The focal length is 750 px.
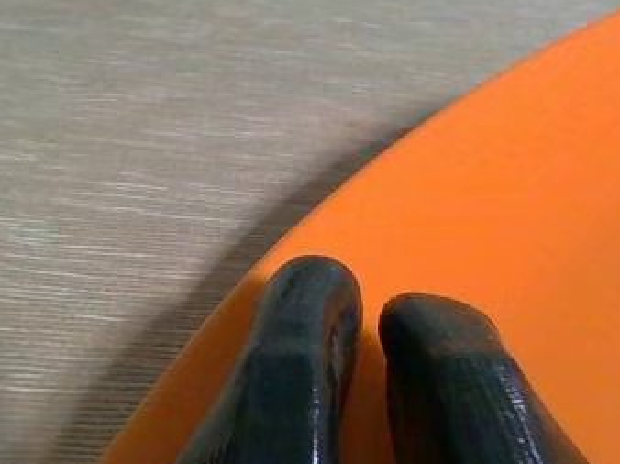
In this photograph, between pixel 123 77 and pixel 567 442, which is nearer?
pixel 567 442

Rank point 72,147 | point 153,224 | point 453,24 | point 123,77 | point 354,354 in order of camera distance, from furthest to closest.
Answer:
1. point 453,24
2. point 123,77
3. point 72,147
4. point 153,224
5. point 354,354

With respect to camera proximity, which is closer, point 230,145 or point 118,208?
point 118,208

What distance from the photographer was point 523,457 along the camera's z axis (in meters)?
0.063

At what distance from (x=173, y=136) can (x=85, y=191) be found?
1.37 inches

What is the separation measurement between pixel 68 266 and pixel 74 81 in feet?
0.294

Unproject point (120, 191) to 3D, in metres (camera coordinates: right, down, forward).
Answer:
(-0.047, -0.010, 0.179)

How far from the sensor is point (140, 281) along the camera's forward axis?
0.153 m

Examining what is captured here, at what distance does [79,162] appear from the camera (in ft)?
0.615

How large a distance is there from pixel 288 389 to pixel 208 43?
0.206 meters

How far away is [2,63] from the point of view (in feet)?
0.748

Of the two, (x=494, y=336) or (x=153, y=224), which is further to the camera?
(x=153, y=224)

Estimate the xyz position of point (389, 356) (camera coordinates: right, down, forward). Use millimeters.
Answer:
(9, 15, 87)

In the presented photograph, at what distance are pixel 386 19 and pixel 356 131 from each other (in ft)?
0.325

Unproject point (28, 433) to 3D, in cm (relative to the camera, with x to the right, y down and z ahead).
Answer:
(-4.6, 3.3, 11.8)

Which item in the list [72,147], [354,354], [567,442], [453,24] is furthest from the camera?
[453,24]

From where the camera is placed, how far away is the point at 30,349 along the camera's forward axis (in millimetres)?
134

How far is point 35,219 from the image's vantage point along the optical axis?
0.545 feet

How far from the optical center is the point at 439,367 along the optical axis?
2.89 inches

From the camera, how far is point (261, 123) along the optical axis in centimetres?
21.5

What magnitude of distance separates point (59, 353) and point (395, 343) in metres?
0.075

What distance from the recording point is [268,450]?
6.4 centimetres
